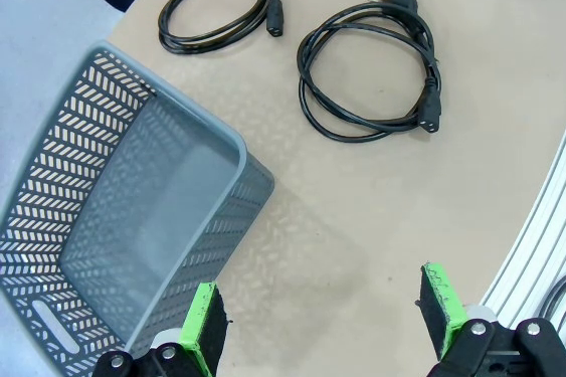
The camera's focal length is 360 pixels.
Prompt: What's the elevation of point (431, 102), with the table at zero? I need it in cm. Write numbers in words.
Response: Three centimetres

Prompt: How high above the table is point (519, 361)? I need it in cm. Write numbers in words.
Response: Twenty-eight centimetres

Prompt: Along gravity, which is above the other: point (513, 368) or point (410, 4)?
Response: Point (513, 368)

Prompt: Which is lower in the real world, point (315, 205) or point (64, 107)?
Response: Point (315, 205)

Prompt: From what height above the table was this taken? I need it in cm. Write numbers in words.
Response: Thirty-seven centimetres

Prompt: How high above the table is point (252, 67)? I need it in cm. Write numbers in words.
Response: Zero centimetres

